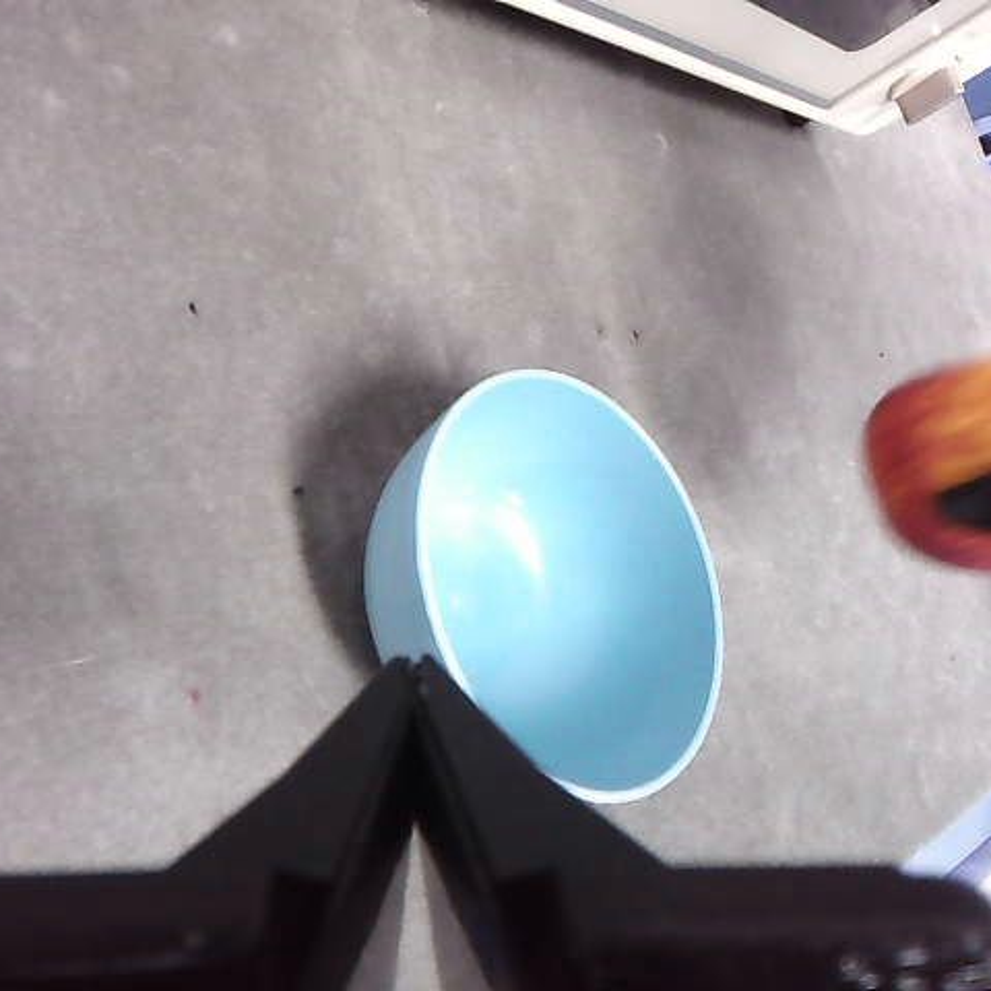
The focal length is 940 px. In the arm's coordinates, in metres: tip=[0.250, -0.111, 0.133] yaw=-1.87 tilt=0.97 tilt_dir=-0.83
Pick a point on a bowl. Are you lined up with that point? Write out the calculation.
Bowl: at (552, 579)
Spot straight below the gripper: (91, 817)
Error right in the image: about 0.143 m
Error up in the image: about 0.085 m
Image right, in the arm's axes = (cos(yaw), sin(yaw)) = (cos(-1.87), sin(-1.87)) = (-0.295, -0.956)
Image up, in the arm's axes = (-sin(yaw), cos(yaw)) = (0.956, -0.295)
Move = error right * image right + error up * image up = 0.143 * (-0.295, -0.956) + 0.085 * (0.956, -0.295) = (0.039, -0.162) m
New position = tip + move = (0.250, -0.111) + (0.039, -0.162) = (0.289, -0.273) m
Length of the move = sqrt(0.039^2 + (-0.162)^2) = 0.167 m
Lined up (within 0.02 m)? 0.167 >= 0.02, so no
